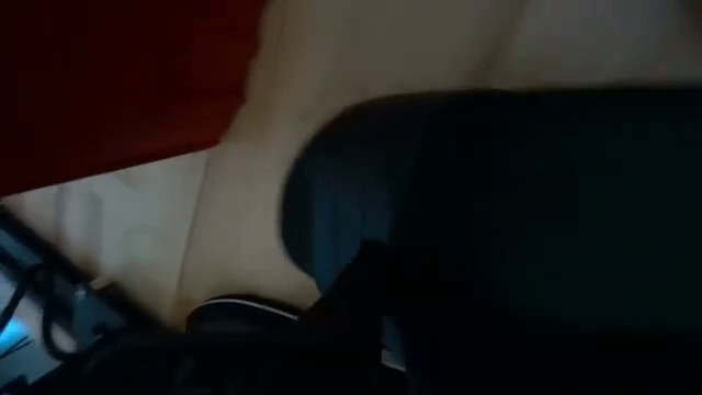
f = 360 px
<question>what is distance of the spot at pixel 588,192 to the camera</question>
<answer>Approx. 15.3 cm</answer>
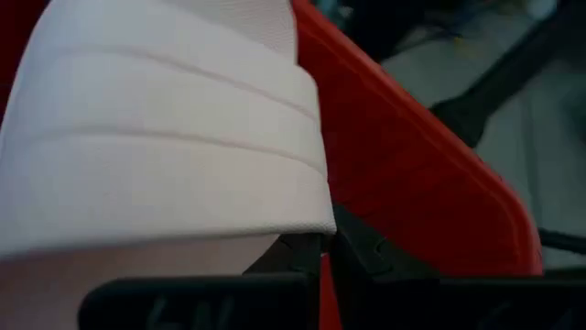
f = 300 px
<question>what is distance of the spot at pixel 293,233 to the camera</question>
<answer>Approx. 7.9 cm</answer>
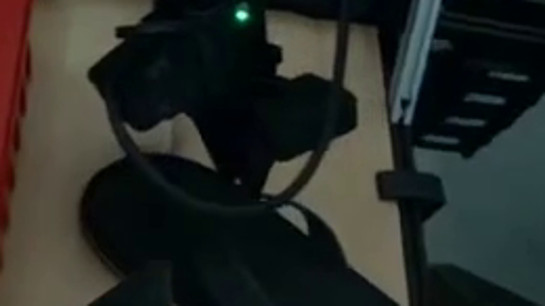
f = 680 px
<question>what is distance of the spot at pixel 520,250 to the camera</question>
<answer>Approx. 185.3 cm</answer>
